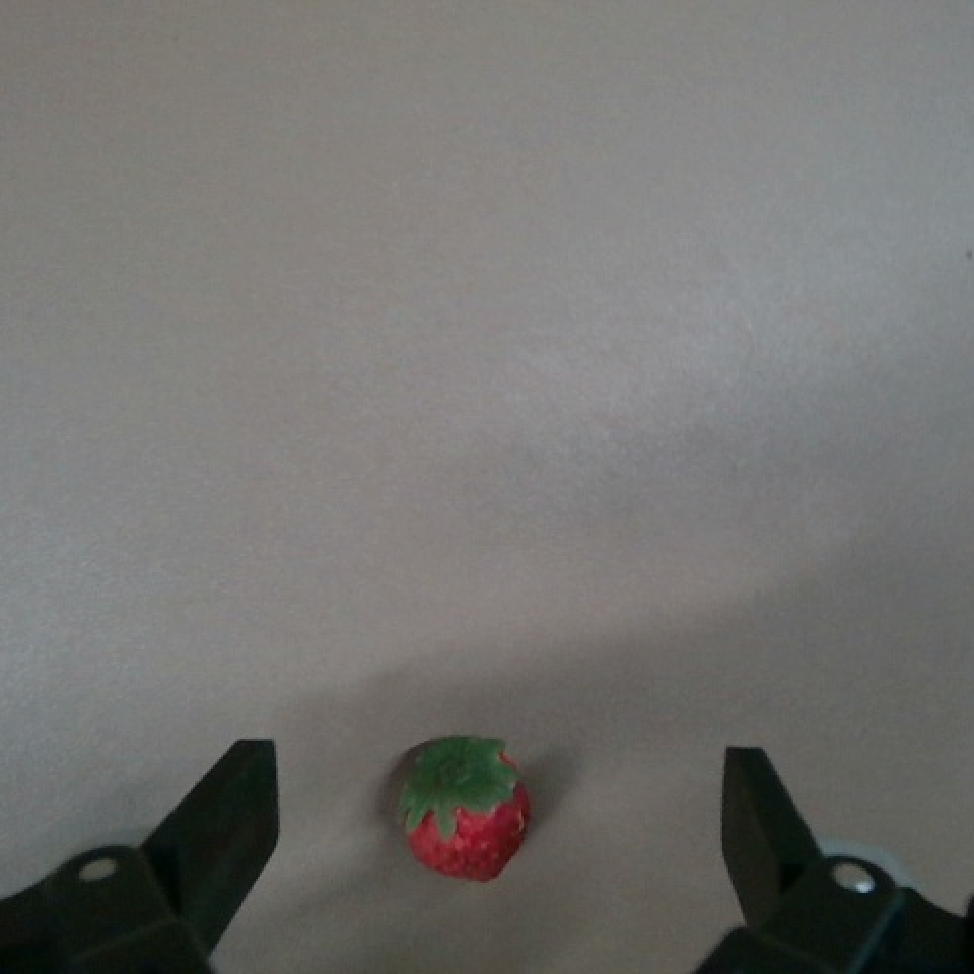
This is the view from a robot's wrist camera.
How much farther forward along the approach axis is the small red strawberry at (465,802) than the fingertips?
1.6 centimetres
